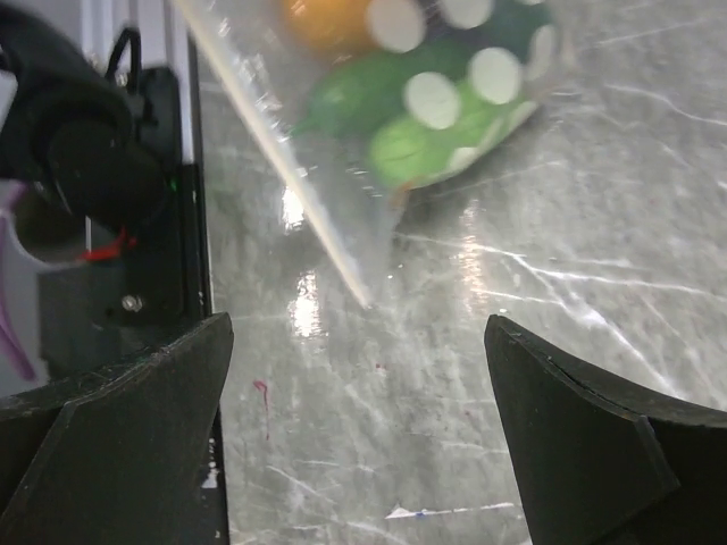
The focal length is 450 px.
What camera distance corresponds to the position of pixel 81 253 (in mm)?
332

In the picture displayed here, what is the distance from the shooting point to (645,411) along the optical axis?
7.0cm

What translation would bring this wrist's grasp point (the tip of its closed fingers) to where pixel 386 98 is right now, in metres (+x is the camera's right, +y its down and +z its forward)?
(0.012, -0.101, 0.065)

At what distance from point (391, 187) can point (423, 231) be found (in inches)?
3.56

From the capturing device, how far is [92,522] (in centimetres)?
7.8

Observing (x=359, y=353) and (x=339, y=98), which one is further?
(x=359, y=353)

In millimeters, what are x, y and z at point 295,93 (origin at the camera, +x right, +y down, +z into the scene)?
(-35, -80, 203)

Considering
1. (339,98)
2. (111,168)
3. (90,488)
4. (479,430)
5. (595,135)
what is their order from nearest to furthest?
(90,488) < (339,98) < (111,168) < (479,430) < (595,135)

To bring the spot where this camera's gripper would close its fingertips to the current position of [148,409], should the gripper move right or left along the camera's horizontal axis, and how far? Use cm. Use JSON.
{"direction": "left", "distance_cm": 4.3}

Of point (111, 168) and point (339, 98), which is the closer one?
point (339, 98)

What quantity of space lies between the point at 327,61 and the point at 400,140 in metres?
0.050

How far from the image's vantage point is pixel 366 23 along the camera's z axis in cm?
21.1

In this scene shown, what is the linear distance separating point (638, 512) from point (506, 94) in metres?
0.215

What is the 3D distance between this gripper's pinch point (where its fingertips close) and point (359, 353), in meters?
0.166

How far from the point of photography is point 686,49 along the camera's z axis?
32.2 centimetres

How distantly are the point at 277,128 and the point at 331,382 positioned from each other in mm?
181

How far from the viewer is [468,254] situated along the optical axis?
1.029 feet

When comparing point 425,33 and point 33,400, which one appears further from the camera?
point 425,33

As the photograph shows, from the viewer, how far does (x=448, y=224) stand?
31.8 centimetres

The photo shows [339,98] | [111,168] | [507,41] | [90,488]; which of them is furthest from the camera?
[111,168]

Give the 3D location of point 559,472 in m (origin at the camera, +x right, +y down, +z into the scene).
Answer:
(0.038, 0.041, 0.090)

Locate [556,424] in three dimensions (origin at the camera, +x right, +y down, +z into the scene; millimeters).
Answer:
(38, 32, 92)

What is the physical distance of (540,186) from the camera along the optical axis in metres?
0.316

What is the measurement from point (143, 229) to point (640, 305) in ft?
1.154

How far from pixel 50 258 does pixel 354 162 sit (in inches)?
10.35

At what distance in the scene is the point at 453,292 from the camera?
1.019ft

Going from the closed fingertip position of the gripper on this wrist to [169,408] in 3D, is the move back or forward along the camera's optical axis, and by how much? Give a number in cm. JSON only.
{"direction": "back", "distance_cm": 4.4}
